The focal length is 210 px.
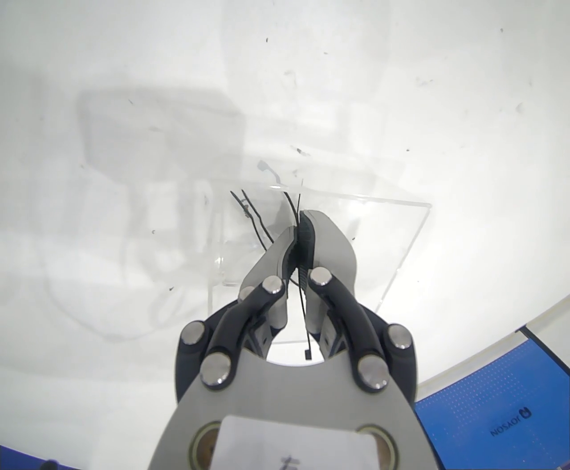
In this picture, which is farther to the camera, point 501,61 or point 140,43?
point 501,61

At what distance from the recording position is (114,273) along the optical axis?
0.400 ft

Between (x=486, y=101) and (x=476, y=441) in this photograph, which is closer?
(x=486, y=101)

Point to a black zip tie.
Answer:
(305,320)

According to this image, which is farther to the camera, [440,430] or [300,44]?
[440,430]

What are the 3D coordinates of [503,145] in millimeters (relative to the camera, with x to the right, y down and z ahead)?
(141, -54, 129)

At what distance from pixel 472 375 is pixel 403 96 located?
320.5 cm

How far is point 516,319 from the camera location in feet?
0.937

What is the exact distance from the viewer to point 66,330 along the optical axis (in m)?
0.139

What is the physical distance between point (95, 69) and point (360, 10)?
0.367ft

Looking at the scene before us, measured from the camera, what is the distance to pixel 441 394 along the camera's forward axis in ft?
6.900

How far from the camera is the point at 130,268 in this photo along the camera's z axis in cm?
12.2

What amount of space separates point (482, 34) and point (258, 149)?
128 millimetres

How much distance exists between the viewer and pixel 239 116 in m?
0.094

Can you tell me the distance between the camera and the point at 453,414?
1.939m

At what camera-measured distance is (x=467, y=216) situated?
155 millimetres

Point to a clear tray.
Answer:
(378,241)

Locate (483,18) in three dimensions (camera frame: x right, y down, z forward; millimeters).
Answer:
(96, -104, 89)

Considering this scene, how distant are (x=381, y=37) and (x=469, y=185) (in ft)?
0.370
